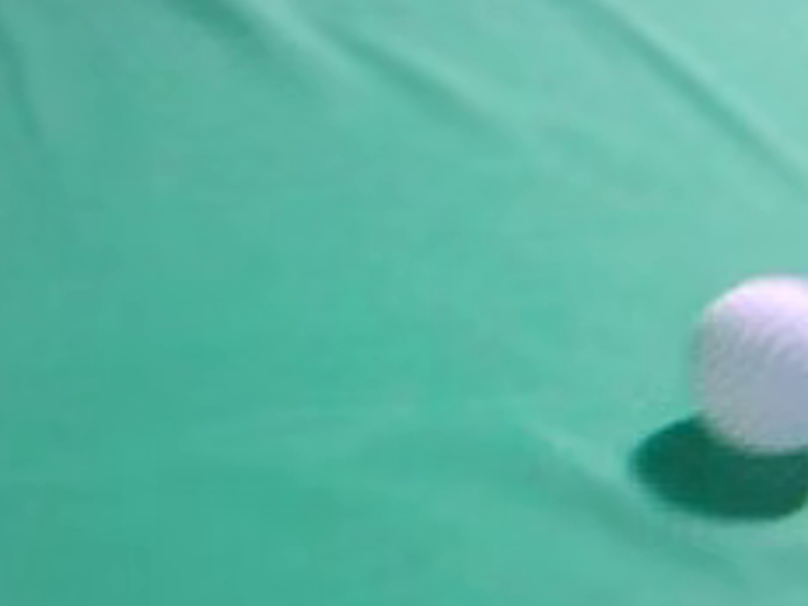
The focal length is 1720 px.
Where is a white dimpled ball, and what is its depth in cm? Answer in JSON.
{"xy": [781, 355], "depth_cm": 37.6}
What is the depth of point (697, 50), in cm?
60.8
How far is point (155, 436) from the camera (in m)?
0.41
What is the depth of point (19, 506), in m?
0.39
